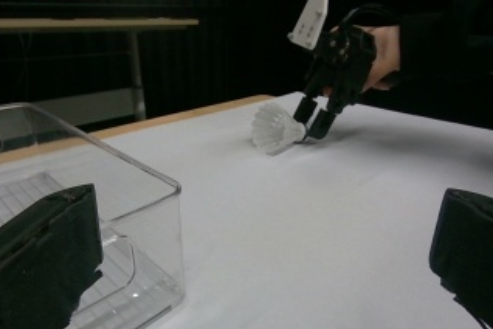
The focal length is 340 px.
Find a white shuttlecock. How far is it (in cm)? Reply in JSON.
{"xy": [278, 131], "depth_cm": 44.0}
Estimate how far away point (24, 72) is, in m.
1.70
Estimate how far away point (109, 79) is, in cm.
198.9
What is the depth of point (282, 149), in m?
0.45
